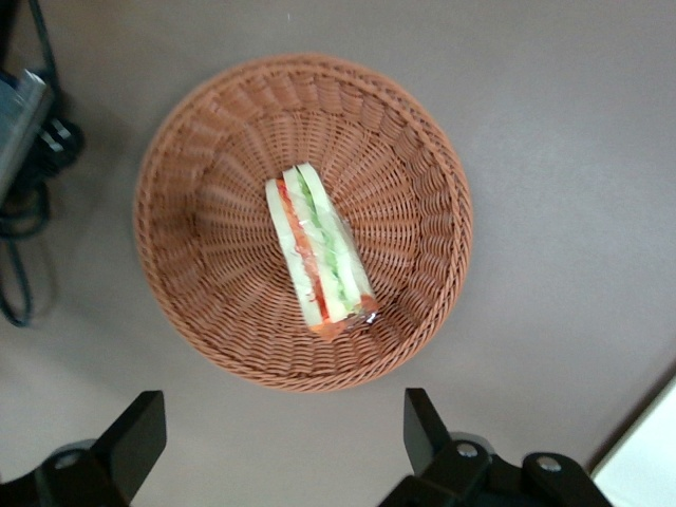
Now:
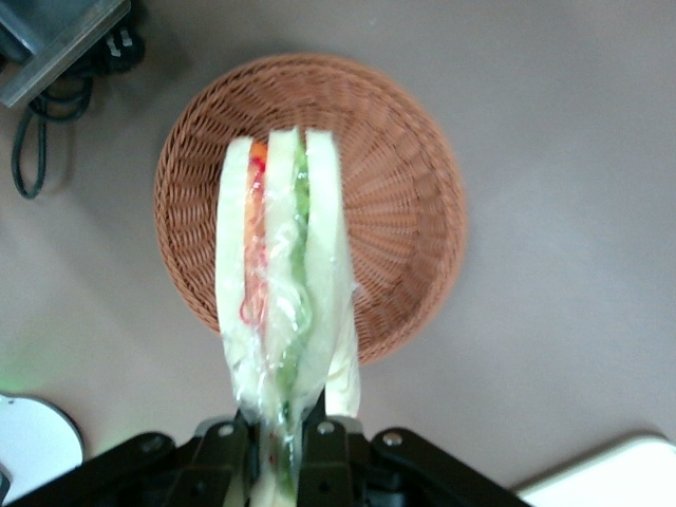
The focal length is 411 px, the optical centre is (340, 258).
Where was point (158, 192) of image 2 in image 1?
[146, 262]
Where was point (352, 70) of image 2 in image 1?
[286, 61]
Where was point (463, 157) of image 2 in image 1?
[429, 106]
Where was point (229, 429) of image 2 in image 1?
on the gripper
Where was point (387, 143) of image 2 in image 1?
[349, 122]
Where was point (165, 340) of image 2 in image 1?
[210, 415]
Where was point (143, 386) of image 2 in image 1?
[206, 473]
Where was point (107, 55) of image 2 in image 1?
[49, 153]
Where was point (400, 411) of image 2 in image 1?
[476, 388]
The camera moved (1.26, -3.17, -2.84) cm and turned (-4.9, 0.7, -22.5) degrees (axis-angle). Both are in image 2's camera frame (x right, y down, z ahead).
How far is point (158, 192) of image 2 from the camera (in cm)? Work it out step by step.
In image 1: (146, 262)
Lens distortion: small
With the camera's turn undone = (146, 262) rotated by (4.9, -0.7, 22.5) degrees = (158, 151)
Parallax in y = 151 − 192 = -41 px
Pixels from centre = 151 − 258 = -107 px
Depth = (focal length × move down − pixels from centre × move ahead) ÷ parallax = (411 × (-3.17) − (-107) × (-2.84)) ÷ (-41) = (-1302.87 − 303.88) ÷ (-41) = -1606.75 ÷ (-41) = 39.2 cm
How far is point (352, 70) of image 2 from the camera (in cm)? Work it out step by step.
In image 1: (286, 61)
Lens distortion: small
With the camera's turn undone = (286, 61) rotated by (4.9, -0.7, 22.5) degrees = (369, 9)
Parallax in y = 9 − 70 = -61 px
Pixels from centre = 9 − 258 = -249 px
Depth = (focal length × move down − pixels from centre × move ahead) ÷ parallax = (411 × (-3.17) − (-249) × (-2.84)) ÷ (-61) = (-1302.87 − 707.16) ÷ (-61) = -2010.03 ÷ (-61) = 33.0 cm
